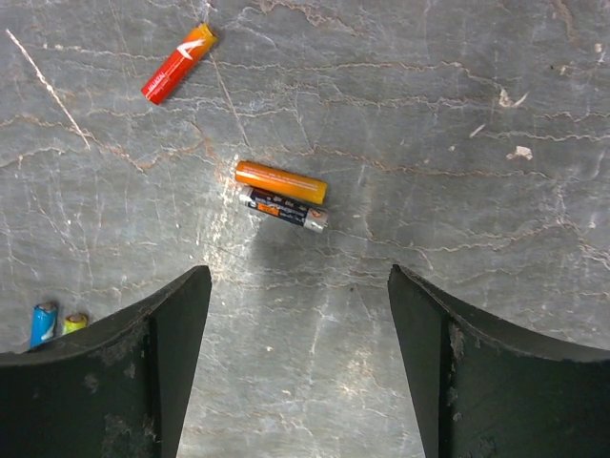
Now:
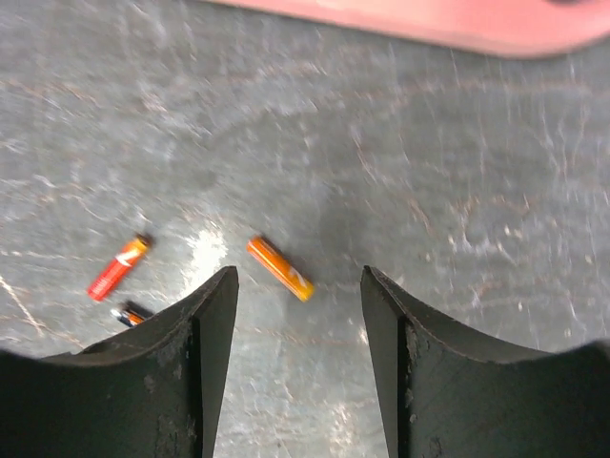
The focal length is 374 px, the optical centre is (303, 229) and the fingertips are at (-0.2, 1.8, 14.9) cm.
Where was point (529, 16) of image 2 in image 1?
out of view
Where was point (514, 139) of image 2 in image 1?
out of view
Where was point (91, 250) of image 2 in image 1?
[145, 46]
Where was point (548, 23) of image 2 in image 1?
out of view
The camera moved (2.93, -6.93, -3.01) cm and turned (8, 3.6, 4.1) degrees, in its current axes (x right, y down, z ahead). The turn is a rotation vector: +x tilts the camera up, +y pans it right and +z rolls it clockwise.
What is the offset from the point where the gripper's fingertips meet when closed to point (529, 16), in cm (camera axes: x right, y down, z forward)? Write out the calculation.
Same point in image 1: out of view, so can't triangulate
Estimated depth ~ 17.8 cm
Right of the camera ~ 10.9 cm
Down from the camera ~ -10.3 cm
Offset = (right, down, depth) - fingertips = (10.9, -10.3, 17.8) - (-0.2, 1.8, 14.9) = (11.1, -12.1, 2.9) cm
Between the fingers? no
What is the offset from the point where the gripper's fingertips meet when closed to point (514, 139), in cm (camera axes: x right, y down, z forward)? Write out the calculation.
Same point in image 1: out of view, so can't triangulate
Estimated depth ~ 20.4 cm
Right of the camera = (x - centre x) * depth / focal length = (514 - 303) * 20.4 / 374 = 11.5 cm
Down from the camera = (y - centre y) * depth / focal length = (139 - 229) * 20.4 / 374 = -4.9 cm
Offset = (right, down, depth) - fingertips = (11.5, -4.9, 20.4) - (-0.2, 1.8, 14.9) = (11.7, -6.7, 5.5) cm
Between the fingers? no
